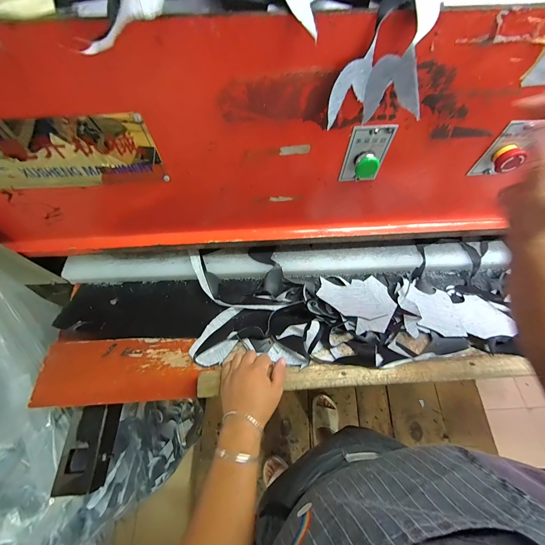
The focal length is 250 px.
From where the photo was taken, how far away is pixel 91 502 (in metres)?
0.584

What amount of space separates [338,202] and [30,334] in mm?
721

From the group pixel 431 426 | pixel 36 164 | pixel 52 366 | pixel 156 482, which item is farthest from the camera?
pixel 431 426

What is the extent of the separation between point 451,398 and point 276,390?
1.264m

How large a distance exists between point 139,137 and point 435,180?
2.097 ft

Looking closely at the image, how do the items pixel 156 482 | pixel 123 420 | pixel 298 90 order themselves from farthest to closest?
pixel 156 482 > pixel 123 420 > pixel 298 90

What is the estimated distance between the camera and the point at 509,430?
112.5cm

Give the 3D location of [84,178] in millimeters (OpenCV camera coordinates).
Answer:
(-282, -141, 370)

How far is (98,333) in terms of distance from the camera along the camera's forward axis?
0.487 metres

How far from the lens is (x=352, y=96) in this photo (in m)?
0.289

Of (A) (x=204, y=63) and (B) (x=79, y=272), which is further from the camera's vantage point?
(B) (x=79, y=272)

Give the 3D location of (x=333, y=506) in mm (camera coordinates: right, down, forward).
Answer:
(53, 202, 214)

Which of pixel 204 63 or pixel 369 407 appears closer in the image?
pixel 204 63

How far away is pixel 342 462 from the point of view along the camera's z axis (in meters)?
0.416

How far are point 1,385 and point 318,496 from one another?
56.6 centimetres

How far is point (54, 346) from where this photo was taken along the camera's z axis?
484mm

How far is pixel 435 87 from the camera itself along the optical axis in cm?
29.0

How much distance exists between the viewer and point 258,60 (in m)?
0.257

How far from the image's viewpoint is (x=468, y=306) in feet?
1.665

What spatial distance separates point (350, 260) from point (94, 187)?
0.496 meters

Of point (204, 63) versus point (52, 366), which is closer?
point (204, 63)

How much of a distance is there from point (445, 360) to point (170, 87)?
579mm

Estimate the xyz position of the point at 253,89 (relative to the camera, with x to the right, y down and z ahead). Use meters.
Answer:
(-0.021, -0.208, 0.281)
